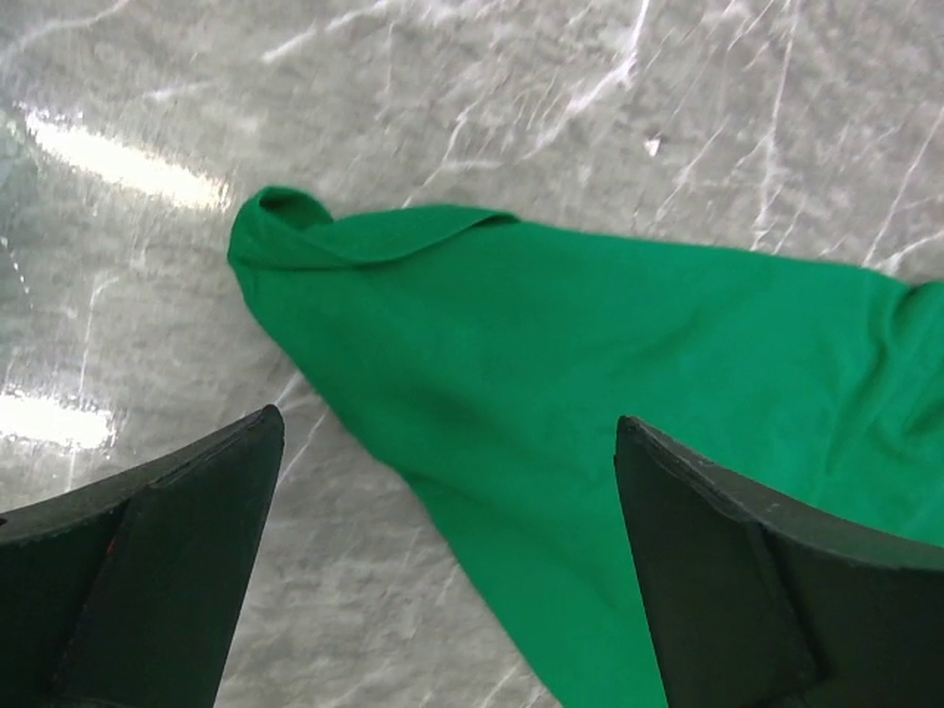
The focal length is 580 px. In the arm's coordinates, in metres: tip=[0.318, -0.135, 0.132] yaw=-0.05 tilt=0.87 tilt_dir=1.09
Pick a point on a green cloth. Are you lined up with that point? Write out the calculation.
Green cloth: at (480, 342)
Going straight down, the gripper lands at: (343, 371)
Gap right in the picture ≈ 0.063 m
Gap up in the picture ≈ 0.011 m
Picture right, in the arm's axes = (cos(yaw), sin(yaw)) = (cos(-0.05), sin(-0.05)) = (0.999, -0.050)
Picture up, in the arm's axes = (-sin(yaw), cos(yaw)) = (0.050, 0.999)
Move = gap right × picture right + gap up × picture up = 0.063 × (0.999, -0.050) + 0.011 × (0.050, 0.999) = (0.063, 0.008) m
Goal = tip + move = (0.318, -0.135) + (0.063, 0.008) = (0.381, -0.127) m
Length of the move = √(0.063² + 0.008²) = 0.064 m
Lined up (within 0.02 m)? 0.064 ≥ 0.02, so no
